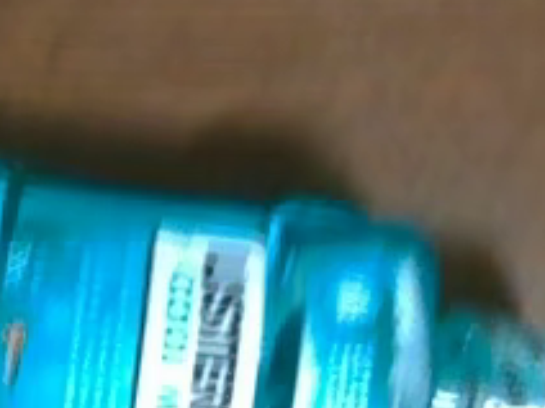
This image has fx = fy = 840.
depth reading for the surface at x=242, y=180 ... 21 centimeters
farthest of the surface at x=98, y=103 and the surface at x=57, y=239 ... the surface at x=98, y=103
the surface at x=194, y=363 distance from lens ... 17 centimeters
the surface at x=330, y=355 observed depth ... 18 centimeters
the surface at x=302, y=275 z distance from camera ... 18 centimeters
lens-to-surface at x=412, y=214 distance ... 22 centimeters
